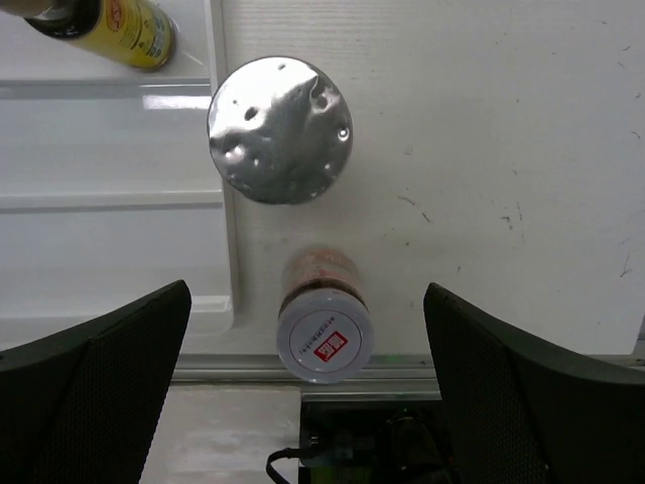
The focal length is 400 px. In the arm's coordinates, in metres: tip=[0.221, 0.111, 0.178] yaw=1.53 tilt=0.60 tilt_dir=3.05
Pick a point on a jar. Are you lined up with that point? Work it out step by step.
Jar: pixel (326, 332)
Spot straight below the gripper: (308, 208)
Gap right in the image ≈ 0.010 m
Gap up in the image ≈ -0.060 m
Image right, in the arm's axes = (cos(yaw), sin(yaw)) = (cos(1.53), sin(1.53)) = (0.041, 0.999)
Image up, in the arm's axes = (-sin(yaw), cos(yaw)) = (-0.999, 0.041)
Move = gap right × image right + gap up × image up = 0.010 × (0.041, 0.999) + (-0.060) × (-0.999, 0.041) = (0.060, 0.008) m
Goal = tip + move = (0.221, 0.111) + (0.060, 0.008) = (0.281, 0.119) m
Length of the move = √(0.060² + 0.008²) = 0.061 m
Lined up (within 0.02 m)? 0.061 ≥ 0.02, so no
